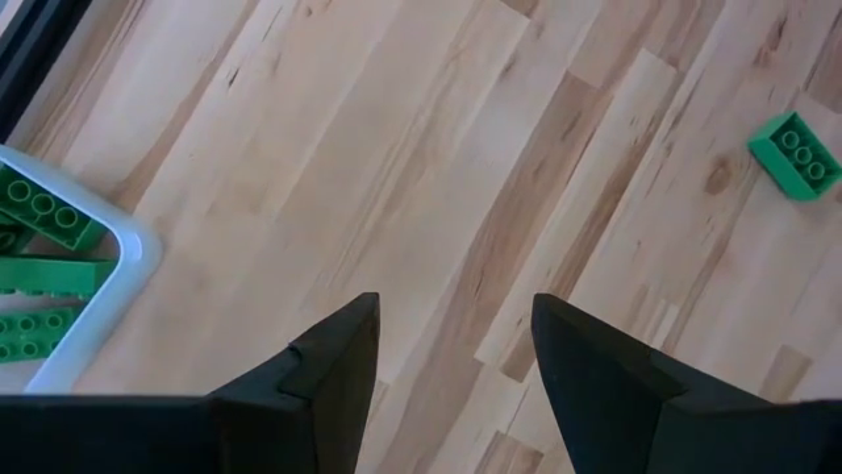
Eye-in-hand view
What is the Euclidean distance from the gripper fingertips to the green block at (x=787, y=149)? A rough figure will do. 37 cm
